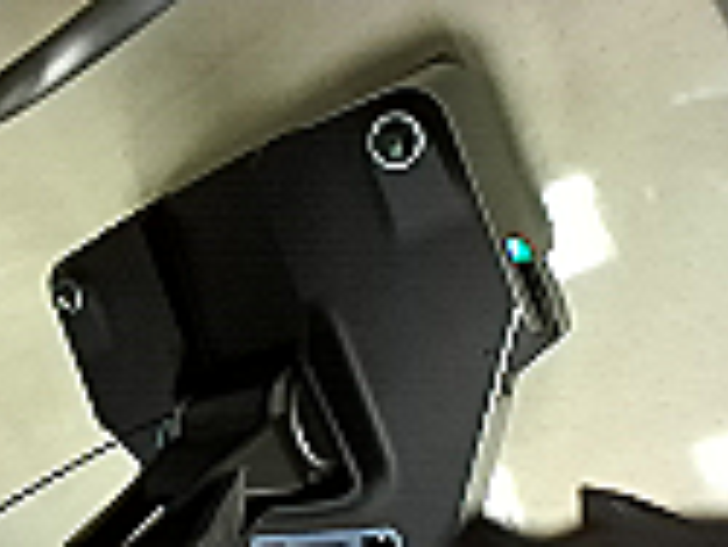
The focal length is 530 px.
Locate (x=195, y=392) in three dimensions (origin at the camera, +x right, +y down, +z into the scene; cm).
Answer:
(-20.8, 14.8, 63.7)

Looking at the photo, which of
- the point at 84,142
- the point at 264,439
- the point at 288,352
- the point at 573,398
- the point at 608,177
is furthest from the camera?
the point at 84,142

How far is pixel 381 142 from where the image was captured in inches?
20.16

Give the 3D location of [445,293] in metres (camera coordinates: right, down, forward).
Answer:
(0.080, 0.020, 0.528)

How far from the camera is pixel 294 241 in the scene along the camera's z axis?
0.580 meters

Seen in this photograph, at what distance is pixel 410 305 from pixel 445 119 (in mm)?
185

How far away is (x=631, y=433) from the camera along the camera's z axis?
82.6 centimetres

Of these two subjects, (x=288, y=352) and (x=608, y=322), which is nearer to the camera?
(x=288, y=352)

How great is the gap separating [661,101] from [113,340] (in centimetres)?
79.5

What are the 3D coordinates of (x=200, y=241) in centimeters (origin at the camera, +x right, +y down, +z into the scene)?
(-21.6, -4.3, 68.6)

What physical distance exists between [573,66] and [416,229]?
35.7cm

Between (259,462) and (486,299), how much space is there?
0.266 meters

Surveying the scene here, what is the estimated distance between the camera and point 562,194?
0.748 meters

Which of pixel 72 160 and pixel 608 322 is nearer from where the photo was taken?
pixel 608 322

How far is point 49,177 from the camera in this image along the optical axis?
3.468ft

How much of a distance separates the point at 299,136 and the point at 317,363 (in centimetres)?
24.5

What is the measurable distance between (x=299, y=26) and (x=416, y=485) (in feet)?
2.173

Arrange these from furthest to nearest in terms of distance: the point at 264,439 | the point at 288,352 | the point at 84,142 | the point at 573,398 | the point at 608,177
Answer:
the point at 84,142, the point at 573,398, the point at 608,177, the point at 288,352, the point at 264,439

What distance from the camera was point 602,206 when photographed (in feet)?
2.425

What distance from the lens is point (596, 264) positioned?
76.6 cm

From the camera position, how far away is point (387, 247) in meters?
0.540

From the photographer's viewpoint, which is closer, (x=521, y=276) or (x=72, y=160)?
(x=521, y=276)

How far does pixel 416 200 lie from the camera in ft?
1.704
